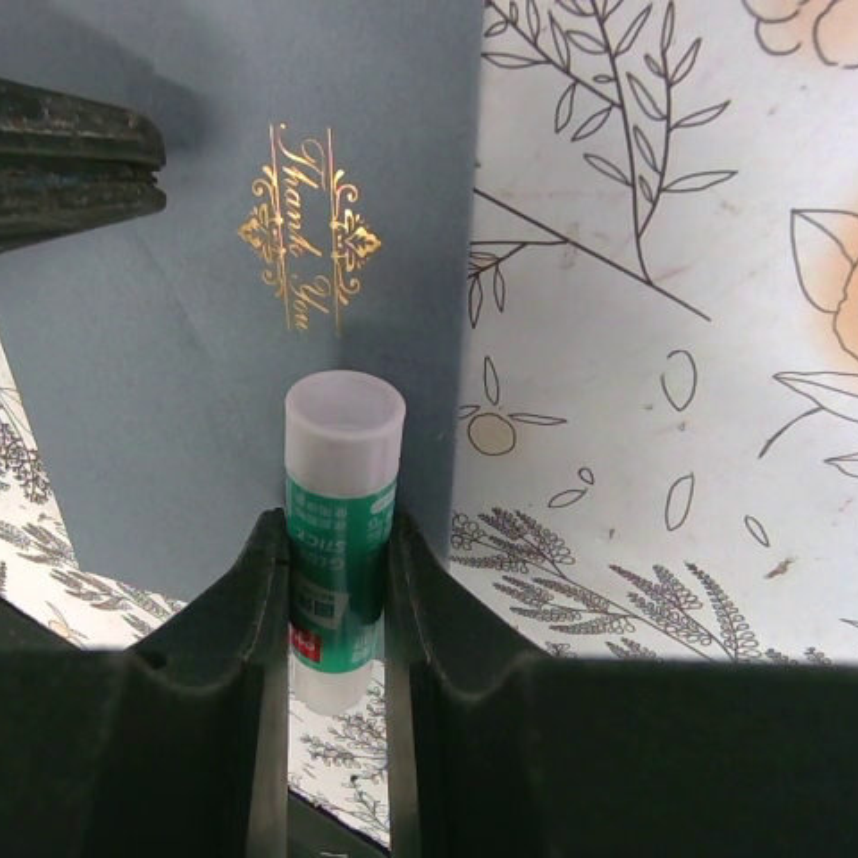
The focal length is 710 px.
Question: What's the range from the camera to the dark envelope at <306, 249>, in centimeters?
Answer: about 12.1 centimeters

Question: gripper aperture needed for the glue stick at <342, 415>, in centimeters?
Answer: about 1.7 centimeters

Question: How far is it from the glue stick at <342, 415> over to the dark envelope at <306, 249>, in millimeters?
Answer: about 32 millimeters

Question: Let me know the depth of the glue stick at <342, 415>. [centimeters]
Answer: about 11.0 centimeters

